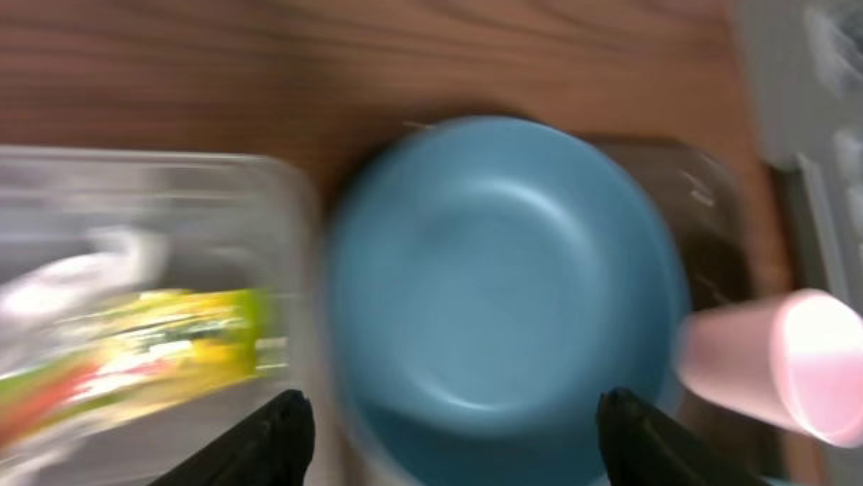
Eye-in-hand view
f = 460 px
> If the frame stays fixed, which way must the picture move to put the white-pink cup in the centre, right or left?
left
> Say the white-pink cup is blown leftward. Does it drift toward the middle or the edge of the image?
the middle
